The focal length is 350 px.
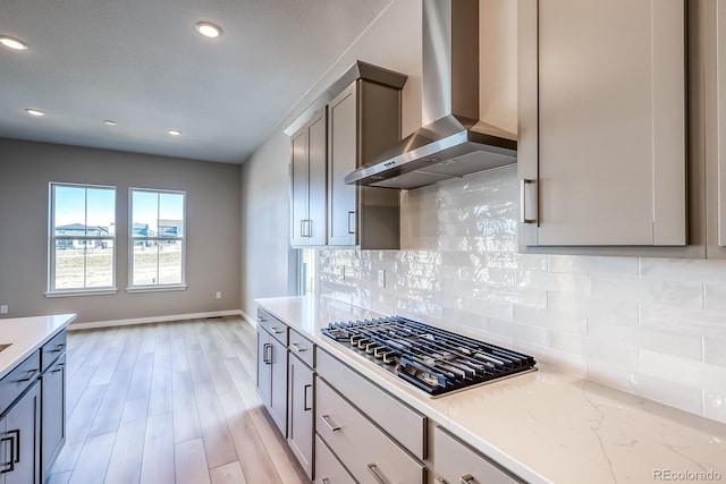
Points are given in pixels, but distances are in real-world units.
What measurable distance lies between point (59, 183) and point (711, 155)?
23.7 ft

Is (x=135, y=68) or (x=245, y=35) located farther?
(x=135, y=68)

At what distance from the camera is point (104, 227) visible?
575cm

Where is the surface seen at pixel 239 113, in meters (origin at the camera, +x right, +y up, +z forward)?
(-1.48, 1.54, 4.17)

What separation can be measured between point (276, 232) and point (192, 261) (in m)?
2.61

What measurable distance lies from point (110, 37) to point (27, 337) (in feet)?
7.23

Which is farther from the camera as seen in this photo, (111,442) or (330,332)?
(111,442)

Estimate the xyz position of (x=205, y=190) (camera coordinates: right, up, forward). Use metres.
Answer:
(-2.94, 0.96, 6.50)

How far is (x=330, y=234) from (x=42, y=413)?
183 cm

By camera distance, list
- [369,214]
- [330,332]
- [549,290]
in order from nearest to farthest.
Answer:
[549,290]
[330,332]
[369,214]

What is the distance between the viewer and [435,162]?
1.51m

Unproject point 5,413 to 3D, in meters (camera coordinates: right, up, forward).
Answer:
(-1.45, -0.70, 1.41)

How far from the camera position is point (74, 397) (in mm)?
3146

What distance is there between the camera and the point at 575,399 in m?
1.11

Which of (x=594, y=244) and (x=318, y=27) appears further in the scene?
(x=318, y=27)

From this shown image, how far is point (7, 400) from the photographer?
143 centimetres

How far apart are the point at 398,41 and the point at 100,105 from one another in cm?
358

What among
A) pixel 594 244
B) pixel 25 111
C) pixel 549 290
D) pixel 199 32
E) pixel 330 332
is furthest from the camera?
pixel 25 111

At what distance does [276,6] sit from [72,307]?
19.0 feet

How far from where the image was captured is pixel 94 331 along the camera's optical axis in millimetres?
5422

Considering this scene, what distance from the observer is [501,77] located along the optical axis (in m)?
1.61

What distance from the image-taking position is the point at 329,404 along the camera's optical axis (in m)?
1.70

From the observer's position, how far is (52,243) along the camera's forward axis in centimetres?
541
